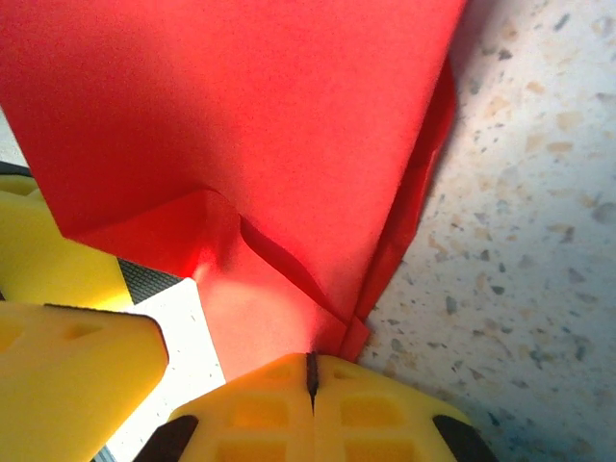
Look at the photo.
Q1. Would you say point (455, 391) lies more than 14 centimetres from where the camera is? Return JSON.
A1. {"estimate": false}

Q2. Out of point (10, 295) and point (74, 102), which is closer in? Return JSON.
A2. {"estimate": "point (74, 102)"}

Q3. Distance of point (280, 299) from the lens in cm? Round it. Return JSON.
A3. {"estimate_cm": 9}

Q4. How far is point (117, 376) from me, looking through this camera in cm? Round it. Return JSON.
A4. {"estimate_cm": 7}

